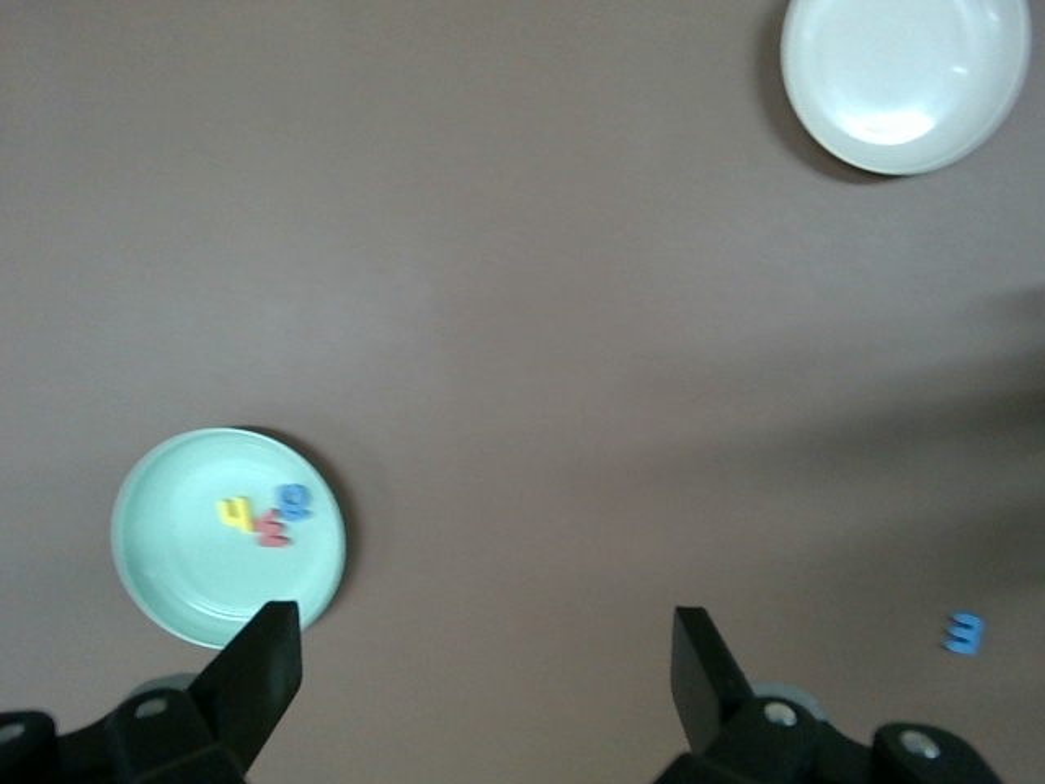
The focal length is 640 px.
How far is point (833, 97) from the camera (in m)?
0.534
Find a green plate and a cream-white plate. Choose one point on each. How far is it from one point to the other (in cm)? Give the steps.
Green plate: pixel (201, 562), depth ≈ 57.2 cm
Cream-white plate: pixel (902, 85), depth ≈ 53.5 cm
Offset across the image ≈ 74.4 cm
Depth offset = 57.2 - 53.5 = 3.7 cm
Total distance = √(offset across the image² + depth offset²) = √(74.4² + 3.7²) = 74.5 cm
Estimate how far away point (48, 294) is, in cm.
55.5
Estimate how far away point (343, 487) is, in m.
0.571
